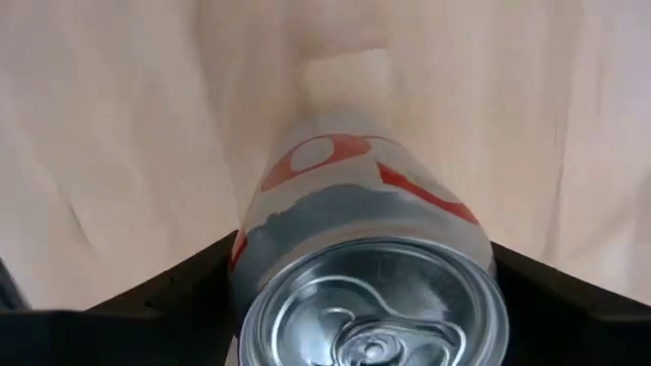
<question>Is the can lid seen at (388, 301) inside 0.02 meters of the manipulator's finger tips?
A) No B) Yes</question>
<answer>A)</answer>
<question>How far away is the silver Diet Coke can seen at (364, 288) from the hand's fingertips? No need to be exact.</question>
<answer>0.04 meters</answer>
